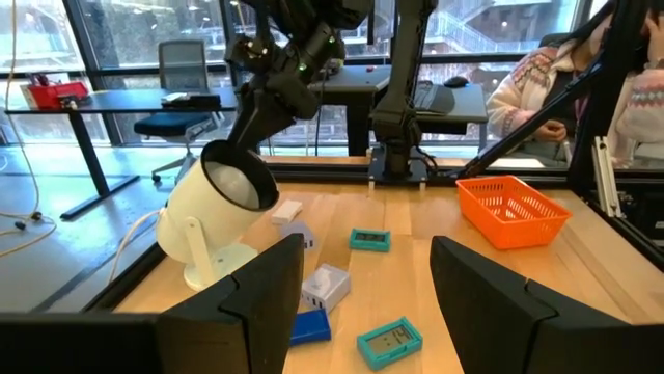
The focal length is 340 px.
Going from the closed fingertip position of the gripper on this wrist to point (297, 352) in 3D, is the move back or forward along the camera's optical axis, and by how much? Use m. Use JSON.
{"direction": "forward", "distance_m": 0.249}

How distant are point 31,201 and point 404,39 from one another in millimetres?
3323

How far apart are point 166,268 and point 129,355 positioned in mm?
524

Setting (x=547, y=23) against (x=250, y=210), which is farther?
(x=547, y=23)

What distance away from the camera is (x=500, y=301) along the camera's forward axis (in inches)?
2.66

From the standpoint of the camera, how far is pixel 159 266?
503 millimetres

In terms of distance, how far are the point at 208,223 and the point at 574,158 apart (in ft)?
2.236

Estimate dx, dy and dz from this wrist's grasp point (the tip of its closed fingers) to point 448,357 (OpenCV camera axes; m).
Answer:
(0.108, 0.154, 0.236)

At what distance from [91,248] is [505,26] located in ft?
12.137

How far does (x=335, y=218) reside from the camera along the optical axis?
61.3 centimetres

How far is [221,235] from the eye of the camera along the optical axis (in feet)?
1.350

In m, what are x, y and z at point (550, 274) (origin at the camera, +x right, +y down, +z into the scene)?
(0.293, 0.115, 0.453)

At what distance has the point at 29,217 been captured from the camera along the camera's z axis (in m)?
2.440

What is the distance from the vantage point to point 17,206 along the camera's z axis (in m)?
2.597

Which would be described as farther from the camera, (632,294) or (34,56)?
(34,56)

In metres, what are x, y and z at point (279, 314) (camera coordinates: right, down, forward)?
(-0.013, 0.029, 0.078)

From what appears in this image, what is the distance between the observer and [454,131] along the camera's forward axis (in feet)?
3.290

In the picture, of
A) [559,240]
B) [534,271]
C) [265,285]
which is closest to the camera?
[265,285]

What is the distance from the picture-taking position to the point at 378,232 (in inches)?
21.30

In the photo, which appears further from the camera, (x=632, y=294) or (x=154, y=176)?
(x=154, y=176)

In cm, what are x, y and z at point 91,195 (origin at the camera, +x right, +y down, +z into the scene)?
(-201.2, 4.5, 275.2)

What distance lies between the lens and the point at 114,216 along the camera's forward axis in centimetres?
245.1

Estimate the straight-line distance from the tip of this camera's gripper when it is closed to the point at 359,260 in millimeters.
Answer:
401

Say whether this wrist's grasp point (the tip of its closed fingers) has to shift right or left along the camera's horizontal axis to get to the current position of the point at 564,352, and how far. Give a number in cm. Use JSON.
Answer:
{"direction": "right", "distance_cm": 2.6}

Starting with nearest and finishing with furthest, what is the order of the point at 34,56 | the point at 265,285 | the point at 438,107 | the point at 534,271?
1. the point at 265,285
2. the point at 534,271
3. the point at 438,107
4. the point at 34,56

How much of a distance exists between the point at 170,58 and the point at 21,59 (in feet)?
6.174

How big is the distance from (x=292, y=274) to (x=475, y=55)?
3564mm
